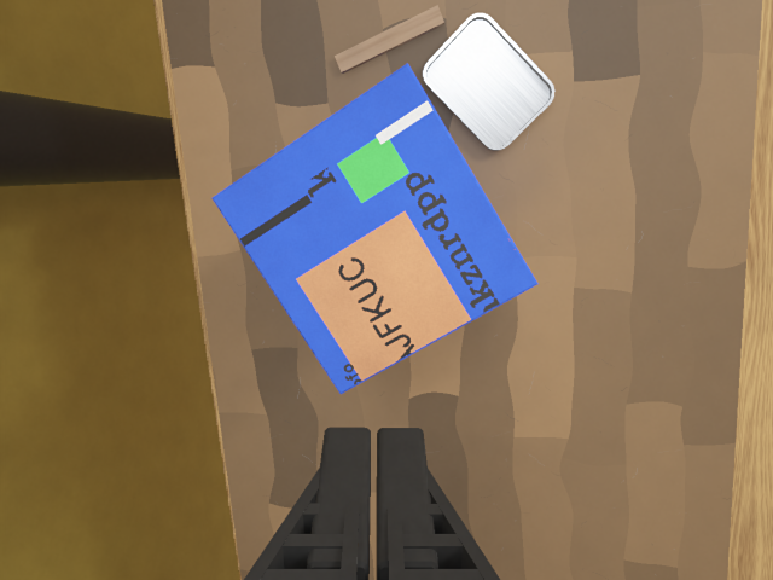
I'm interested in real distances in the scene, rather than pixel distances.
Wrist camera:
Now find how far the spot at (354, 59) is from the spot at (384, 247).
About 9 inches

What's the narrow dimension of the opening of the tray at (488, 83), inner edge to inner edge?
About 2 inches

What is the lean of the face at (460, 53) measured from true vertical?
About 90 deg

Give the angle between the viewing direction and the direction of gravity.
About 14 deg

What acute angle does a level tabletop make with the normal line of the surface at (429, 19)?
About 89 deg

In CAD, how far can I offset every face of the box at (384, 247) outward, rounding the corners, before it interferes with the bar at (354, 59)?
About 2 inches

